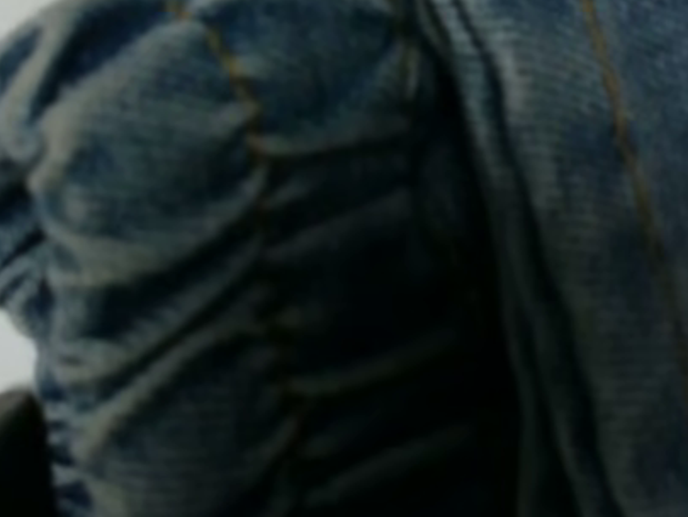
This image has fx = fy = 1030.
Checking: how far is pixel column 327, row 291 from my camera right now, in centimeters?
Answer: roughly 8.8 cm
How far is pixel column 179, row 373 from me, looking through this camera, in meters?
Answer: roughly 0.085 m
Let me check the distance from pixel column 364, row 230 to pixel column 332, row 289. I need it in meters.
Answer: roughly 0.006 m
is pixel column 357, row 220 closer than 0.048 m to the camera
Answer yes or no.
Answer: no
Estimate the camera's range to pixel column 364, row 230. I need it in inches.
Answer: roughly 3.5 in
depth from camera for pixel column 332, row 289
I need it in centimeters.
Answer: roughly 8.9 cm
